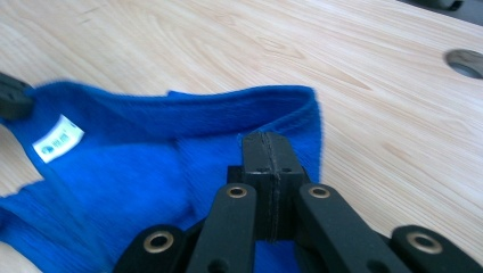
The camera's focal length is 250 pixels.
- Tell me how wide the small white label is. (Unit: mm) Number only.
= 20
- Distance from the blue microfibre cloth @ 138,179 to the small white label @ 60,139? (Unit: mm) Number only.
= 74
